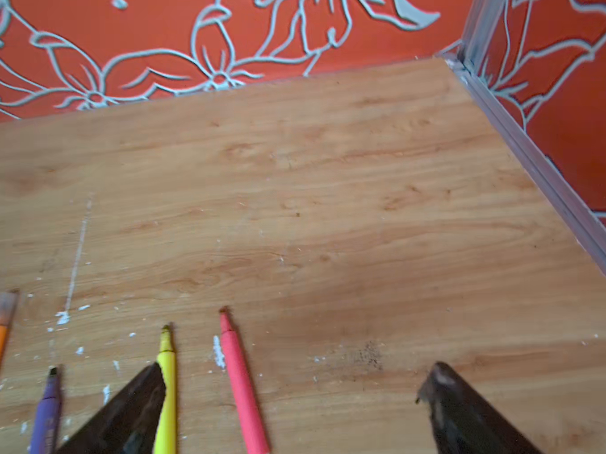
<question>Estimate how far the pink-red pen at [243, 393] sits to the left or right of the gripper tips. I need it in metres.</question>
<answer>0.041 to the left</answer>
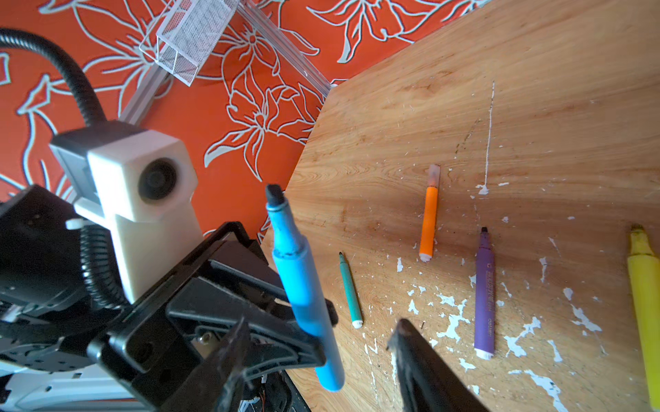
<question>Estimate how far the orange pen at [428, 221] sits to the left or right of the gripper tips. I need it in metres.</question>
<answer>0.146 to the right</answer>
